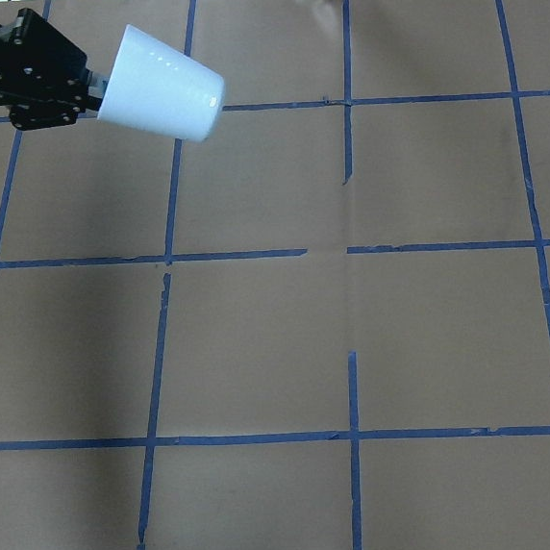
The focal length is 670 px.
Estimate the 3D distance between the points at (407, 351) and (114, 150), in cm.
51.1
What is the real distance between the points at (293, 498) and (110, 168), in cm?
52.4
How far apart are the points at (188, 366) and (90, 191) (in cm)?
30.1
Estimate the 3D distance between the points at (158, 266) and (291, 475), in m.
0.327
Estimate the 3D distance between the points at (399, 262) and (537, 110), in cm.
30.6
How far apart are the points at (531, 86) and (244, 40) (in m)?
0.439
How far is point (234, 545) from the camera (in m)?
0.742
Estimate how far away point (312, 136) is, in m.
0.961
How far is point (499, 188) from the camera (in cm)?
91.0
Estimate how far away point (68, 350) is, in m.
0.849
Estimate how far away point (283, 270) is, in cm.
87.5
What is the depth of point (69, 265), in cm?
89.9
